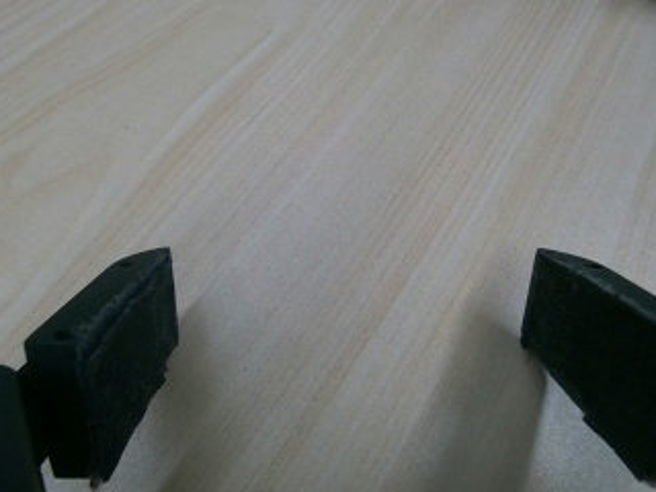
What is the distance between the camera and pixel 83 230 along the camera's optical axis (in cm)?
11.5

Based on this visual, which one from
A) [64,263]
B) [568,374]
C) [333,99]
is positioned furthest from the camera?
[333,99]

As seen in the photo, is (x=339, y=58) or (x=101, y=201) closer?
(x=101, y=201)

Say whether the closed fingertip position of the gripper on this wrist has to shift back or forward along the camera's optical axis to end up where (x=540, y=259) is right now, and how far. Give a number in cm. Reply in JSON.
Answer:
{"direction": "back", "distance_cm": 2.6}

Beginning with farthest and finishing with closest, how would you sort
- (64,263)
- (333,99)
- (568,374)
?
1. (333,99)
2. (64,263)
3. (568,374)

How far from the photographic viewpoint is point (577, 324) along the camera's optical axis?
0.260 ft

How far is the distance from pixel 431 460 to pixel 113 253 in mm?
90

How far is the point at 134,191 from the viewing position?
0.121 m

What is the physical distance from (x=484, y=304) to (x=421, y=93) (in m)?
0.072

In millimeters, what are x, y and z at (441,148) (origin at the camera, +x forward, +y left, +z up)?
(133, -34, 29)

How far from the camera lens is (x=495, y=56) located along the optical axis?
0.506ft

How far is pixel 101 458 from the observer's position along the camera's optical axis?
63 mm

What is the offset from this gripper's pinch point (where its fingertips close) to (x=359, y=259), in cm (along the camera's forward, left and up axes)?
(0.1, -0.3, 0.4)

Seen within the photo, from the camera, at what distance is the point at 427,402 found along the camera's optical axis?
99 mm

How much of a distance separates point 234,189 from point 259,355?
0.047 m

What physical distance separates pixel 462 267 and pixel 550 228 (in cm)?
2.8

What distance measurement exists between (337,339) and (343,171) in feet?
0.161

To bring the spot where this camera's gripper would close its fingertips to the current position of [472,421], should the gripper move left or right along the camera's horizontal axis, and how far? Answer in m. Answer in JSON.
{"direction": "right", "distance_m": 0.026}

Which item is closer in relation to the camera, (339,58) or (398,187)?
(398,187)

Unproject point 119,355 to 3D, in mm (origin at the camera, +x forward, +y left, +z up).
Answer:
(67, 32, -17)

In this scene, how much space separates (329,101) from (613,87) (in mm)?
95

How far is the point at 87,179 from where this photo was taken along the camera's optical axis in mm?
123

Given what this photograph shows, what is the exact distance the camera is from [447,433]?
0.096m

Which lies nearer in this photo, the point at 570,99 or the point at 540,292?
the point at 540,292

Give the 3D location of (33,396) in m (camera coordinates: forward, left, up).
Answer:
(0.059, 0.040, -0.021)

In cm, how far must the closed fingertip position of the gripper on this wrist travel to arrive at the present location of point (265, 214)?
2.8

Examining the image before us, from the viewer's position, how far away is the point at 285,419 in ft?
0.315
